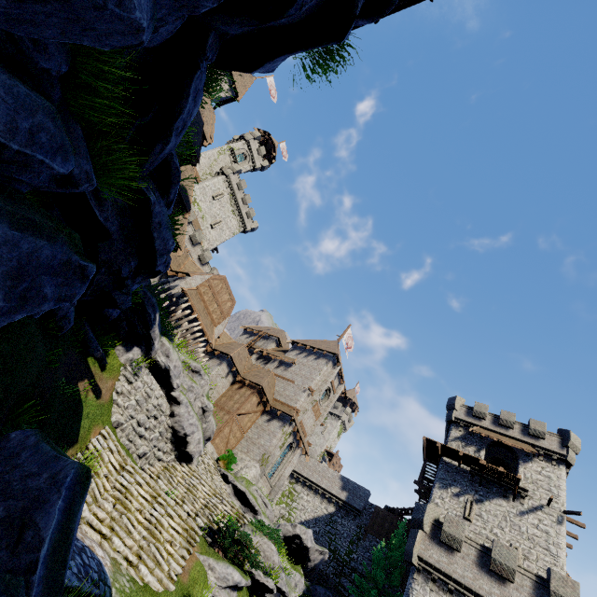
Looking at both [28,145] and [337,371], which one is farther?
[337,371]

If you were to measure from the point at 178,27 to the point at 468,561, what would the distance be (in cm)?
2965

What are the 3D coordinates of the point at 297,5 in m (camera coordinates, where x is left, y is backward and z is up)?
(0.02, -3.81, 3.75)

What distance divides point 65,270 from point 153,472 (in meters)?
14.6

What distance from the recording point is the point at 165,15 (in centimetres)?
355

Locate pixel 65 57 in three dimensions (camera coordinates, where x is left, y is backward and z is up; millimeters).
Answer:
(2561, -3285, 2654)

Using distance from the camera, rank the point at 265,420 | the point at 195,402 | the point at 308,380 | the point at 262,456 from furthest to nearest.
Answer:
1. the point at 308,380
2. the point at 265,420
3. the point at 262,456
4. the point at 195,402

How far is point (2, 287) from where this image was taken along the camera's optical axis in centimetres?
347

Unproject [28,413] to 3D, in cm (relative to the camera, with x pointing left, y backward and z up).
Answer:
(671, -742, -286)

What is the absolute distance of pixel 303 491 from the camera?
3897 cm

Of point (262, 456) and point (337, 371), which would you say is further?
point (337, 371)

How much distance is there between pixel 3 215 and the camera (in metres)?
3.36

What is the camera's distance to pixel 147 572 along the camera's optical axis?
889cm

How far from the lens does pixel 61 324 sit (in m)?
7.69

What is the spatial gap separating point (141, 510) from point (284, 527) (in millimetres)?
18596

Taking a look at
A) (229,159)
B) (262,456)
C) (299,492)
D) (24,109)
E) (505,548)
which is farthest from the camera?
(229,159)

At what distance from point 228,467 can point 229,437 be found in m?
3.17

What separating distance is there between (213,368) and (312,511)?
918 inches

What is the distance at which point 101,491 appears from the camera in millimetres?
9781

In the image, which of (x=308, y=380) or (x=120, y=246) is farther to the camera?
(x=308, y=380)

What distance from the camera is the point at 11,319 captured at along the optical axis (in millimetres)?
3949

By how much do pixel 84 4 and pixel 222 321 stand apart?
87.5 ft

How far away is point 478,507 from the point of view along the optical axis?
88.8 feet
